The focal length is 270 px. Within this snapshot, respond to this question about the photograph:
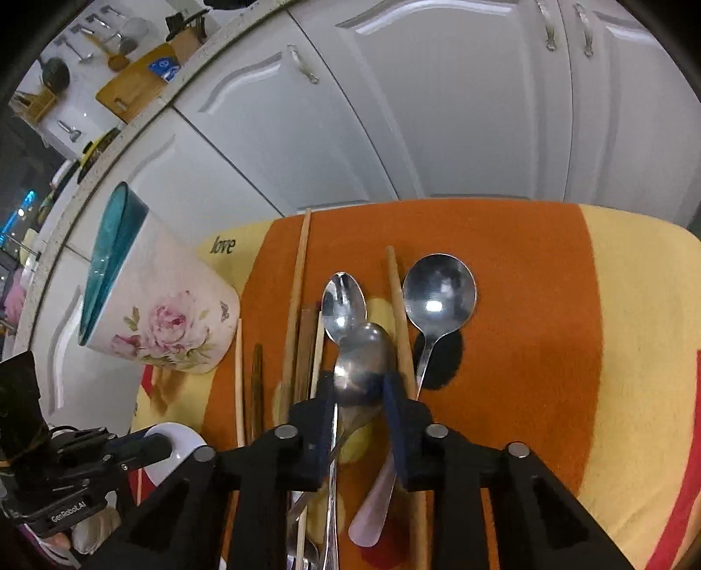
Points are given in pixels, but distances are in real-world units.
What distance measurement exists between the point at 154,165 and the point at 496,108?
785mm

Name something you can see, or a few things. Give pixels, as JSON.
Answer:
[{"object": "countertop", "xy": [144, 114]}, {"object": "cutting board", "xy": [131, 88]}]

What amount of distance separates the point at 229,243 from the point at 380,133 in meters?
0.427

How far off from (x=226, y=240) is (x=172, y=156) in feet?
1.738

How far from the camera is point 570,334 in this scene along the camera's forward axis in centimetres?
10.1

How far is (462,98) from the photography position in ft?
1.145

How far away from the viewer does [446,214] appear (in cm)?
16.1

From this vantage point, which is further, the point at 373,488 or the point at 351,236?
the point at 351,236

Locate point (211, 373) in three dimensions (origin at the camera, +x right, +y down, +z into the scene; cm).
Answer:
(-11.9, 5.3, 20.2)

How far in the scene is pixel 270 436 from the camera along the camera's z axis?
0.253ft

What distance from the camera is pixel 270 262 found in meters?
0.222

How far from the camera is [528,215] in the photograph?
0.133 metres

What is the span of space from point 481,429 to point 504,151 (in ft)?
1.833

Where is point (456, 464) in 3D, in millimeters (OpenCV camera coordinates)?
(29, 43, 63)

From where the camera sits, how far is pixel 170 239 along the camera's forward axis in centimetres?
15.4

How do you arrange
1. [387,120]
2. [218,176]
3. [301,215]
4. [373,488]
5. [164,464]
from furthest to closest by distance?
[218,176]
[387,120]
[301,215]
[164,464]
[373,488]

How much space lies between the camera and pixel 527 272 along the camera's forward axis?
0.403 feet

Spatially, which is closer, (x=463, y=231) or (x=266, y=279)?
(x=463, y=231)
